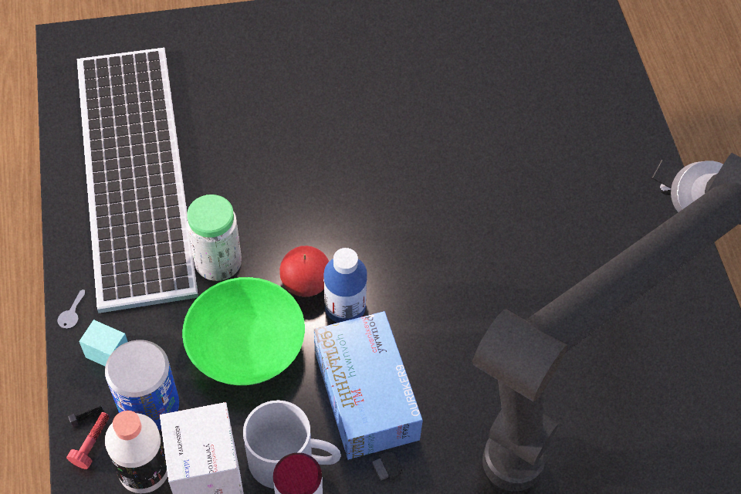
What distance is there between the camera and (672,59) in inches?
106.65

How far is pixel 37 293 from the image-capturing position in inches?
91.82

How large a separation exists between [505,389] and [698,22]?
77.60 inches

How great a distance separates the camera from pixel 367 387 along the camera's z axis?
4.551 feet

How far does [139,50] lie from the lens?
5.729 ft

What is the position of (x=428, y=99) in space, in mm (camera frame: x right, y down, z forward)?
(85, -219, 1708)

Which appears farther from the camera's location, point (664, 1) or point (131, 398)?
point (664, 1)

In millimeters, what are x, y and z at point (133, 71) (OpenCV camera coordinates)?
(-348, -259, 1702)

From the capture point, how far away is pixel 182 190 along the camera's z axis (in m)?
1.594

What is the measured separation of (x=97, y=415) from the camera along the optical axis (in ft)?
4.678

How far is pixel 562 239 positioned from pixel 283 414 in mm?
468

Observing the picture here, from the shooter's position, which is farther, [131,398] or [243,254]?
[243,254]

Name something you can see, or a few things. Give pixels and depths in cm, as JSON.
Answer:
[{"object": "jar", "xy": [214, 237], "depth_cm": 144.6}, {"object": "keyboard", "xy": [134, 182], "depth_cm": 159.8}]

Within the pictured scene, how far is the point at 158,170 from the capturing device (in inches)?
63.27

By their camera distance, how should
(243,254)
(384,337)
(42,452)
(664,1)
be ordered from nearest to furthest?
(384,337)
(243,254)
(42,452)
(664,1)

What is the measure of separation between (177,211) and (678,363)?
2.272ft

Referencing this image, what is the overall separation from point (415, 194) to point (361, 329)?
26.7 centimetres

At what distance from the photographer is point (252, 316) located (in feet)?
4.923
